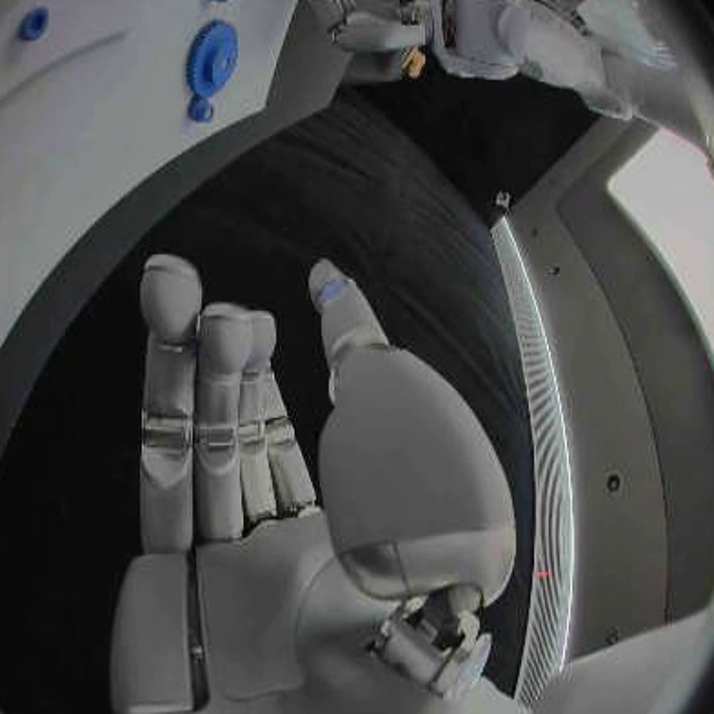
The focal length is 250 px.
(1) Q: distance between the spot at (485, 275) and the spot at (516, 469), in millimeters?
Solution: Approx. 1239 millimeters
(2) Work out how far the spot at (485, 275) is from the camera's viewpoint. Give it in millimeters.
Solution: Approx. 1894 millimeters
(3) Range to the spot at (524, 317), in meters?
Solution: Approx. 1.843 meters
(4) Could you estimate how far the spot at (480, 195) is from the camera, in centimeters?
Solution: Approx. 238.8 centimeters
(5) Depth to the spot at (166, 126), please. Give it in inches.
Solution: Approx. 5.7 inches
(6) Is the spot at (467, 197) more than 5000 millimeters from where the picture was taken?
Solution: No
